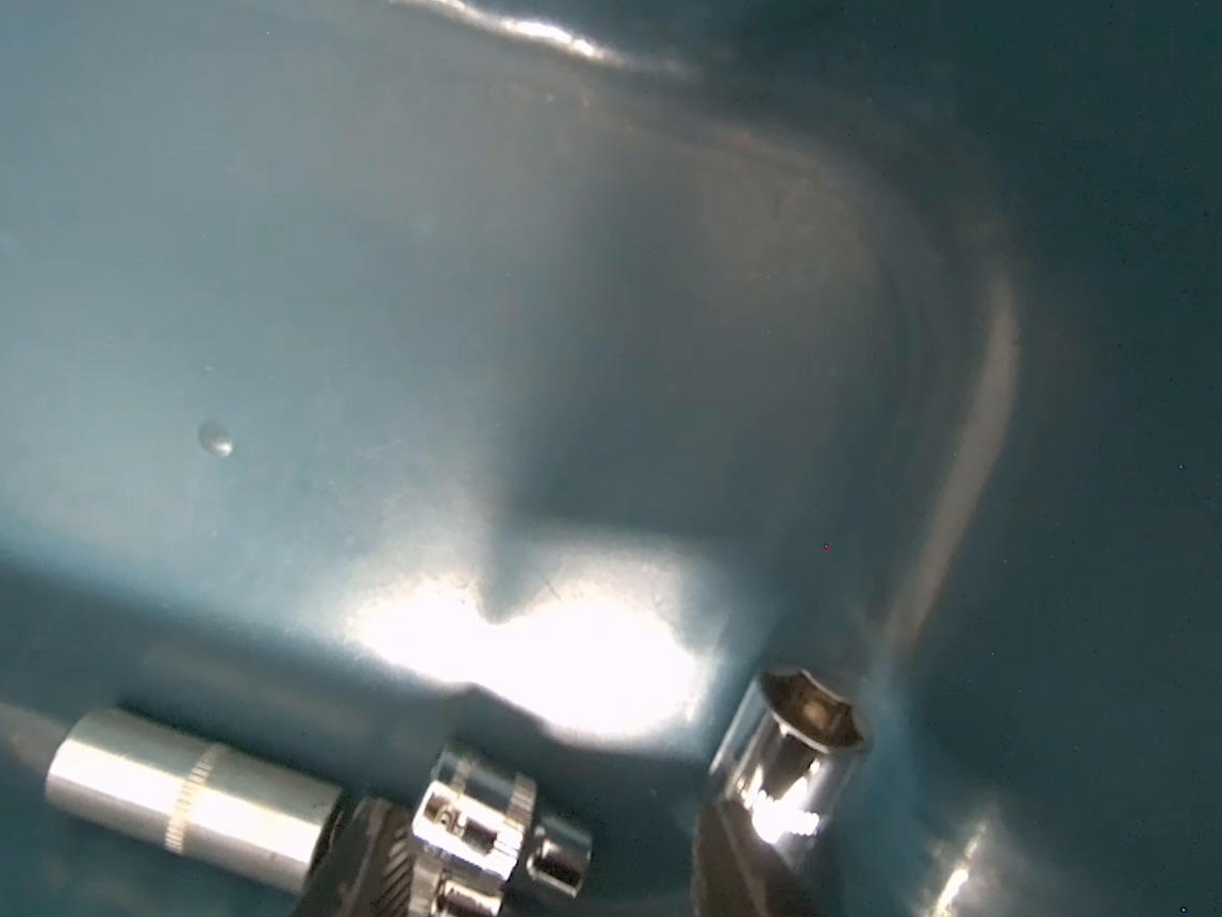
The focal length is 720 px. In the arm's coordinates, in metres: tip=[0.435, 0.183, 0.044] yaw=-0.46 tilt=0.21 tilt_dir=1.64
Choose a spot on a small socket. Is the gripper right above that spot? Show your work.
Small socket: pixel (486, 839)
Where the gripper would land: (585, 722)
Error right in the image ≈ -0.014 m
Error up in the image ≈ -0.014 m
Image right, in the arm's axes = (cos(yaw), sin(yaw)) = (cos(-0.46), sin(-0.46)) = (0.896, -0.444)
Image up, in the arm's axes = (-sin(yaw), cos(yaw)) = (0.444, 0.896)
Move = error right * image right + error up * image up = -0.014 * (0.896, -0.444) + (-0.014) * (0.444, 0.896) = (-0.019, -0.006) m
Goal = tip + move = (0.435, 0.183) + (-0.019, -0.006) = (0.416, 0.177) m
Length of the move = sqrt((-0.019)^2 + (-0.006)^2) = 0.01992 m
Lined up (within 0.02 m)? 0.01992 < 0.02, so yes
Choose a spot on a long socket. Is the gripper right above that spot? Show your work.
Long socket: pixel (194, 813)
Where the gripper would land: (585, 722)
Error right in the image ≈ -0.065 m
Error up in the image ≈ -0.015 m
Image right, in the arm's axes = (cos(yaw), sin(yaw)) = (cos(-0.46), sin(-0.46)) = (0.896, -0.444)
Image up, in the arm's axes = (-sin(yaw), cos(yaw)) = (0.444, 0.896)
Move = error right * image right + error up * image up = -0.065 * (0.896, -0.444) + (-0.015) * (0.444, 0.896) = (-0.065, 0.015) m
Goal = tip + move = (0.435, 0.183) + (-0.065, 0.015) = (0.370, 0.198) m
Length of the move = sqrt((-0.065)^2 + 0.015^2) = 0.067 m
Lined up (within 0.02 m)? 0.067 >= 0.02, so no
